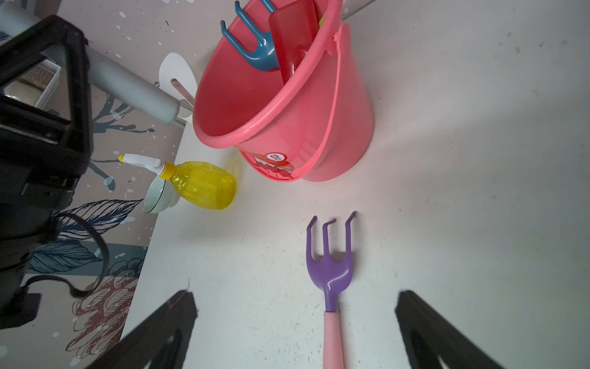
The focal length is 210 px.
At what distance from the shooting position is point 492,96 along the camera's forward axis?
9.26 inches

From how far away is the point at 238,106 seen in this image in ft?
1.052

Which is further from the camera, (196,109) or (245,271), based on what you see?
(245,271)

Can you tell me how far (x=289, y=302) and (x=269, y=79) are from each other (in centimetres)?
31.9

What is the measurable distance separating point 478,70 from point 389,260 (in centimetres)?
24.1

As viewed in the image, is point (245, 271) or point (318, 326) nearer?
point (318, 326)

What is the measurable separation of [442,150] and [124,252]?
2.782 feet

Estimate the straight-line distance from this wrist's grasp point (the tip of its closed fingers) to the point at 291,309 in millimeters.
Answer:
232

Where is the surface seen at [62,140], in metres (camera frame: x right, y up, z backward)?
(-0.149, 0.025, -0.132)

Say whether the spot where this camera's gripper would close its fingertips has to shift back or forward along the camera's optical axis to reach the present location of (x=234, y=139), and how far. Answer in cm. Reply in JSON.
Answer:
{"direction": "forward", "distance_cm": 9.0}

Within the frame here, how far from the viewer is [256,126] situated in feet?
0.569

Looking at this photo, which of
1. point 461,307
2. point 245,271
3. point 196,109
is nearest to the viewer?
point 461,307

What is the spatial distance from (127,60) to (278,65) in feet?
2.048

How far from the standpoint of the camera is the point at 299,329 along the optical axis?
11.01 inches

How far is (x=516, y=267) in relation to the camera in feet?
0.601

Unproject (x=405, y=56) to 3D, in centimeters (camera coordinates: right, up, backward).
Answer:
(16.8, 18.0, -31.8)

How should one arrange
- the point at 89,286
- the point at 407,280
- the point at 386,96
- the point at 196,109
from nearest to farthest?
1. the point at 407,280
2. the point at 196,109
3. the point at 386,96
4. the point at 89,286

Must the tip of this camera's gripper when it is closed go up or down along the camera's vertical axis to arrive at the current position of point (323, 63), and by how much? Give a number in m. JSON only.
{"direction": "up", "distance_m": 0.140}

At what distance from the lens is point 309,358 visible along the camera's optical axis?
26.0cm

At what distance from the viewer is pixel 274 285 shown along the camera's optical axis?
1.061 feet

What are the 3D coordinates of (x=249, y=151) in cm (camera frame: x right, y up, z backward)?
(-5.0, 3.1, -21.9)

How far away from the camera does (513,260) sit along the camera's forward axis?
0.185 meters

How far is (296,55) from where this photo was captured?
281mm

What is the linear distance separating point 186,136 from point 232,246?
0.512 metres

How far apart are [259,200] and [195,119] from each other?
194 millimetres

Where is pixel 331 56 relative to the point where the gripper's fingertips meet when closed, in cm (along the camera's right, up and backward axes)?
(2.8, 14.6, -7.3)

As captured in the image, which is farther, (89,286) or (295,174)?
(89,286)
